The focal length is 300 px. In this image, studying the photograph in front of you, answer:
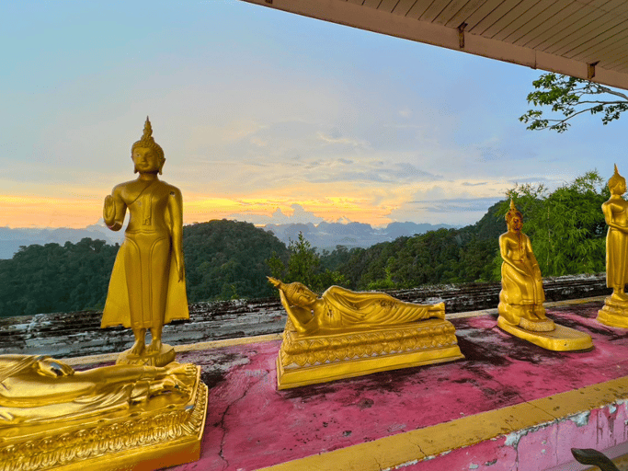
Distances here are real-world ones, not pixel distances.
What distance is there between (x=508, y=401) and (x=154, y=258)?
6.78 ft

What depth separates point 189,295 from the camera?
616cm

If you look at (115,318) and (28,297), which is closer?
(115,318)

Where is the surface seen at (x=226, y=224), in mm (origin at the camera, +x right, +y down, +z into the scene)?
(-2239, -287, 7760)

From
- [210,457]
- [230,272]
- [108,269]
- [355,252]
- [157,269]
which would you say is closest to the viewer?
[210,457]

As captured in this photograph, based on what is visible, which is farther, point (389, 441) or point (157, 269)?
point (157, 269)

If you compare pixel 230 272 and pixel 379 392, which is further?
pixel 230 272

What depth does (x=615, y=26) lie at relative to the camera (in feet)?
9.31

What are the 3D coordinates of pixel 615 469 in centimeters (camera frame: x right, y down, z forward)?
(102, 79, 97)

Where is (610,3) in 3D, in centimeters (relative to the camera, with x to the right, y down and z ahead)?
(258, -201, 249)

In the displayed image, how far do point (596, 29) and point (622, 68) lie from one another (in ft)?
4.63

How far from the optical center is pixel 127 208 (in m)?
1.74

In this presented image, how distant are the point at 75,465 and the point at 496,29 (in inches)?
173

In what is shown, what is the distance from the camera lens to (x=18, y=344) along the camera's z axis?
2345 millimetres

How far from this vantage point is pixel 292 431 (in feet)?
4.39

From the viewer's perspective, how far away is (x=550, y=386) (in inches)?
63.8

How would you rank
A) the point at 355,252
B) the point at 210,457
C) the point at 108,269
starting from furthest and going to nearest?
the point at 355,252
the point at 108,269
the point at 210,457

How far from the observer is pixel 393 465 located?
110cm

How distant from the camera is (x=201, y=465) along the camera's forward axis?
117 centimetres

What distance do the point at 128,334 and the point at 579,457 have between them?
304 cm

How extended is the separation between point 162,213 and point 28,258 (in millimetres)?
4027

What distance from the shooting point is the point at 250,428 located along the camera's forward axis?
54.2 inches

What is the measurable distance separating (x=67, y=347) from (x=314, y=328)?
200 cm
